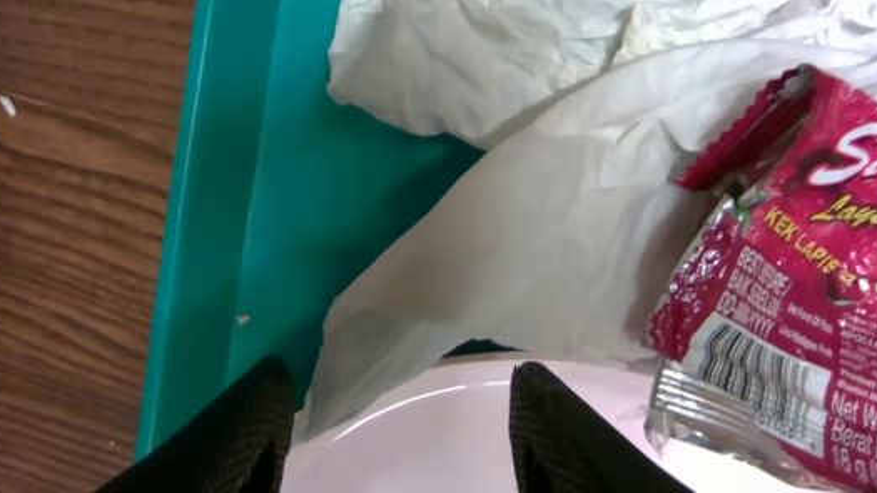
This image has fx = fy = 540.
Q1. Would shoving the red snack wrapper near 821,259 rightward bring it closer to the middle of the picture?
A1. no

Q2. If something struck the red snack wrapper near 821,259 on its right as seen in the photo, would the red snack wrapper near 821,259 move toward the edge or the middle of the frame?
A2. the middle

